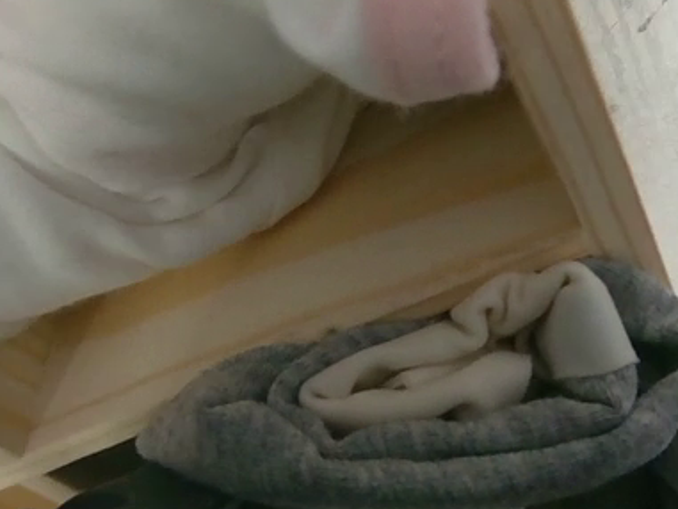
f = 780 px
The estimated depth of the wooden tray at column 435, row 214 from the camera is 10.7 centimeters.
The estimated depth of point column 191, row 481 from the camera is 8.3 centimeters.
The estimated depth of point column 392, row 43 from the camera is 7.2 centimeters.
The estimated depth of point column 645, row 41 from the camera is 11.8 centimeters.
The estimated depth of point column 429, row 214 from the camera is 10.7 centimeters.
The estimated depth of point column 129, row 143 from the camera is 8.9 centimeters.
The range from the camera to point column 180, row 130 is 9.0 centimeters.
